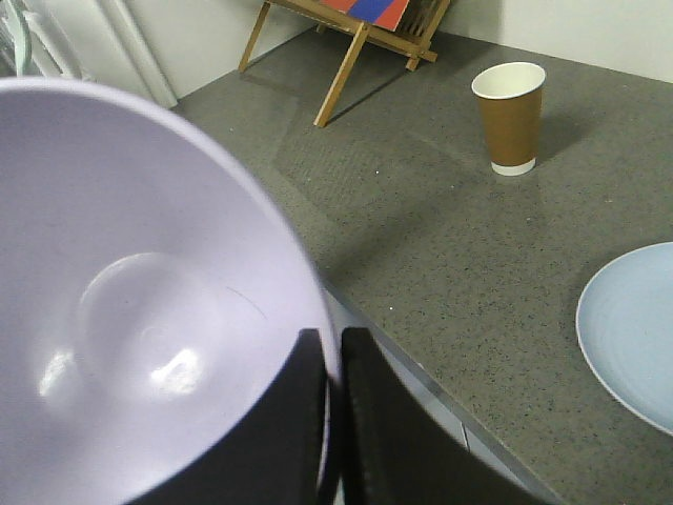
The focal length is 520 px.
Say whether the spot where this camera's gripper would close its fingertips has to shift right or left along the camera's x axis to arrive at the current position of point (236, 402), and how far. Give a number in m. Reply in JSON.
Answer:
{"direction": "left", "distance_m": 0.031}

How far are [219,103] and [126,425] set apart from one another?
1121 millimetres

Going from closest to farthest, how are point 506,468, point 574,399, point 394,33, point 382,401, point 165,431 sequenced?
point 382,401
point 165,431
point 574,399
point 506,468
point 394,33

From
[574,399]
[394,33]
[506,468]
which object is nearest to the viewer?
[574,399]

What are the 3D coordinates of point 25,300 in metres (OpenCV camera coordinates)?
(-0.095, 0.020, 0.161)

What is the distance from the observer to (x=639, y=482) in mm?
412

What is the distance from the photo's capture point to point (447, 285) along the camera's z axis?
24.22 inches

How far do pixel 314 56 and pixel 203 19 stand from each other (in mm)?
277

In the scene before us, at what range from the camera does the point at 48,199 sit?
0.492ft

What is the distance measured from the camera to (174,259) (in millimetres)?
168

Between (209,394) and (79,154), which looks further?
(209,394)

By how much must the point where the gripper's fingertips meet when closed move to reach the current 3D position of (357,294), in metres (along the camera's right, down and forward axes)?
(0.026, 0.043, 0.525)

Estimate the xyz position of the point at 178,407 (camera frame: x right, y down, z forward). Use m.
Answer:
(-0.050, 0.055, 0.167)

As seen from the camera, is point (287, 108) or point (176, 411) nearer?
point (176, 411)

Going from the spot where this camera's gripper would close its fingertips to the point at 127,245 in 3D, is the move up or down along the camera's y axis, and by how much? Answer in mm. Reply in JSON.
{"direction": "up", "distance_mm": 27}

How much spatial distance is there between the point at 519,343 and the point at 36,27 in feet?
3.166

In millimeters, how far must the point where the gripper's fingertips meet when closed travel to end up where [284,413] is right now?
41

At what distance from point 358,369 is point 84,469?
109 mm

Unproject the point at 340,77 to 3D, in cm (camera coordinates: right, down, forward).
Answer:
(0.8, -28.9, 95.0)

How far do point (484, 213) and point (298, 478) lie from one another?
66.1 centimetres

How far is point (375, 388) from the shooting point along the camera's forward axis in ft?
0.291

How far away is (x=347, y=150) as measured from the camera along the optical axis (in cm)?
89.9

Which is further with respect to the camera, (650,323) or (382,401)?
(650,323)

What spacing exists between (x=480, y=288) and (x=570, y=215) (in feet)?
0.517

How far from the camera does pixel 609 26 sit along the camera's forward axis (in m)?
0.821

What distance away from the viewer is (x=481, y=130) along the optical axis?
828 millimetres

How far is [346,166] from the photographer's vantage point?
865mm
